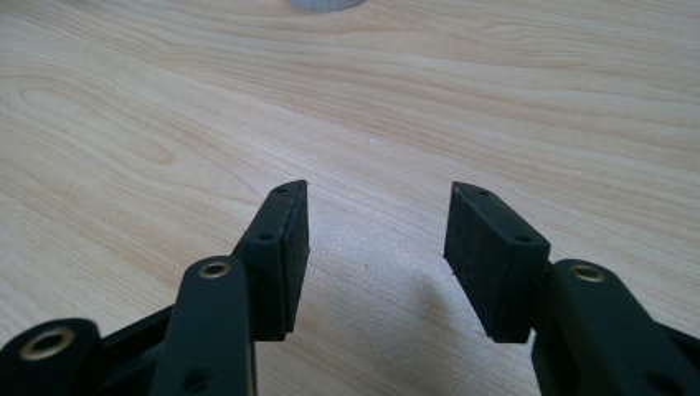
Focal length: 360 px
camera to the spot at (93,350) distance pls
I need it in millimetres. Roughly is fine. Tell me briefly.
The spot at (93,350) sits about 53 mm away.
I'd like the distance from the camera to the spot at (425,137). I need it in millimetres. Roughly is fine. Tell me briefly.
About 156 mm from the camera.
Using depth, how far is the spot at (93,350) from the spot at (425,137)? I need it in millimetres. Roughly is fine. Tell me briefly.
Just about 134 mm.
farther from camera: the spot at (207,61) or the spot at (23,251)? Tell me briefly.
My answer is the spot at (207,61).
Based on this photo, what's the distance between the spot at (202,210) and the spot at (694,221)? I need it in millimetres. Roughly is fine. Tell me briefly.
Looks like 182 mm.
I need the actual distance from the spot at (354,347) to the spot at (207,61), not the on-screen one. I need it in millimetres. Roughly is fine. Tell me briefly.
Straight line: 164 mm.
Please report the distance between the lens and the spot at (354,347). I need it in millimetres. Roughly is fine. Tell me briefly.
109 mm from the camera.
please estimate depth for the spot at (694,221)
I need it in millimetres. Roughly is fine. Tell me briefly.
129 mm, roughly.
